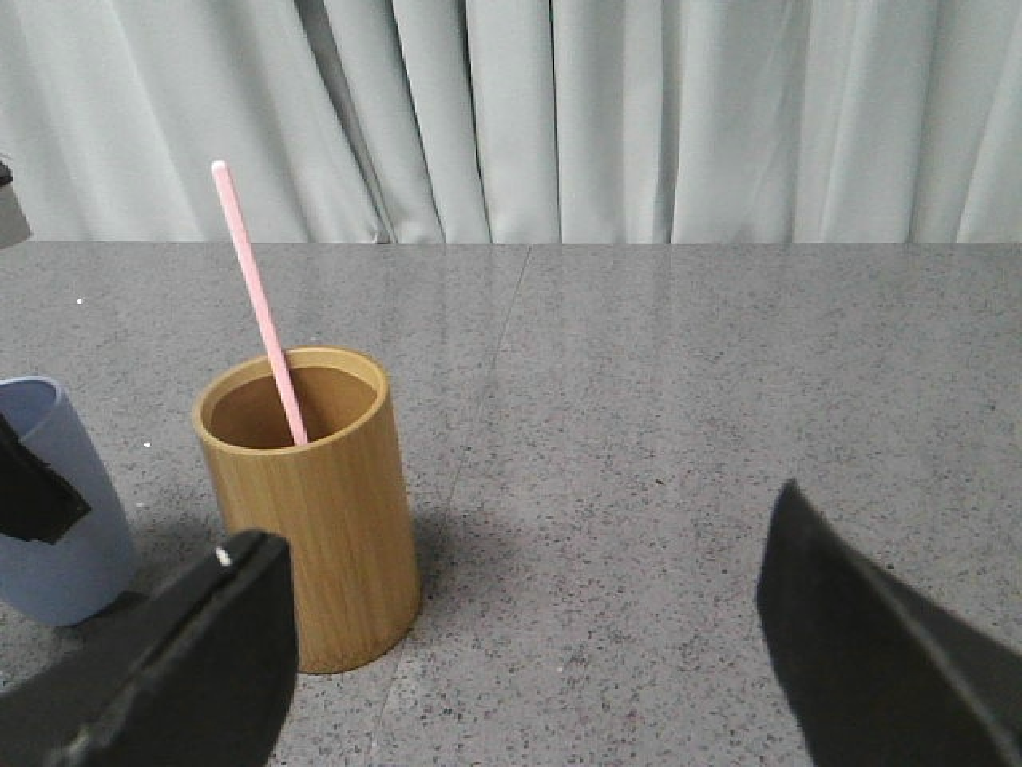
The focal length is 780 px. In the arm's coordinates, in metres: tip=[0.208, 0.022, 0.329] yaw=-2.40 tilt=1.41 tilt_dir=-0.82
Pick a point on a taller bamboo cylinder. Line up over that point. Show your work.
Taller bamboo cylinder: at (312, 504)
Spot straight below the gripper: below the picture
Error right in the picture ≈ -0.093 m
Error up in the picture ≈ 0.161 m
Picture right, in the arm's axes = (cos(yaw), sin(yaw)) = (cos(-2.40), sin(-2.40)) = (-0.737, -0.675)
Picture up, in the arm's axes = (-sin(yaw), cos(yaw)) = (0.675, -0.737)
Move = error right * picture right + error up * picture up = -0.093 * (-0.737, -0.675) + 0.161 * (0.675, -0.737) = (0.177, -0.056) m
Goal = tip + move = (0.208, 0.022) + (0.177, -0.056) = (0.385, -0.034) m
Length of the move = sqrt(0.177^2 + (-0.056)^2) = 0.186 m
Already lined up (within 0.02 m)? 0.186 >= 0.02, so no
